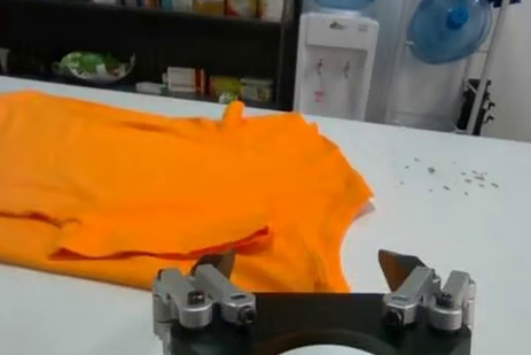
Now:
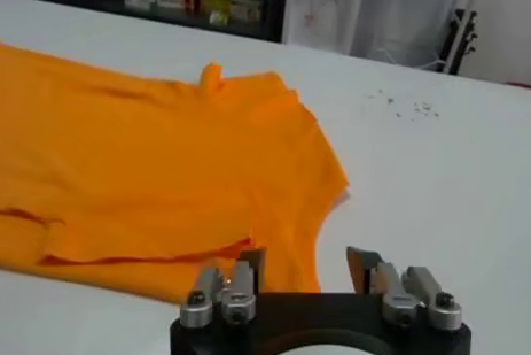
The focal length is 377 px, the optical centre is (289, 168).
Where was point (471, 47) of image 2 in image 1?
[490, 116]
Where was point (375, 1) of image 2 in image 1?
[385, 76]
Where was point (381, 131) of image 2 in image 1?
[429, 209]
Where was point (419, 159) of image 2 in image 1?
[491, 246]
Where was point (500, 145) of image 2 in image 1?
out of view
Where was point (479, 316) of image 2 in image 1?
out of view
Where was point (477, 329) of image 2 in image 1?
out of view
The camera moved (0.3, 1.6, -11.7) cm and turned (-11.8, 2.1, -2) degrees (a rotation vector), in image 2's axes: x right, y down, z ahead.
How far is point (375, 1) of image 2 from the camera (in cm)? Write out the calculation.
Match in image 1: (385, 76)
Lens distortion: small
With the camera's turn undone = (385, 76) rotated by (11.8, -2.1, 2) degrees = (382, -7)
Parallax in y = -7 - 1 = -8 px, too small to triangulate
Depth ≈ 180.8 cm
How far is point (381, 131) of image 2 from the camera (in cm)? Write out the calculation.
Match in image 1: (429, 209)
Lens distortion: small
With the camera's turn undone = (429, 209) rotated by (11.8, -2.1, 2) degrees = (413, 136)
Parallax in x = 413 - 381 = 32 px
Pixels from centre = 413 - 289 = 124 px
Depth = (focal length × move right - pixels from centre × move ahead) / parallax = (377 × 0.3 - 124 × (-11.7)) / 32 = (113.1 - (-1450.8)) / 32 = 1563.9 / 32 = 48.9 cm
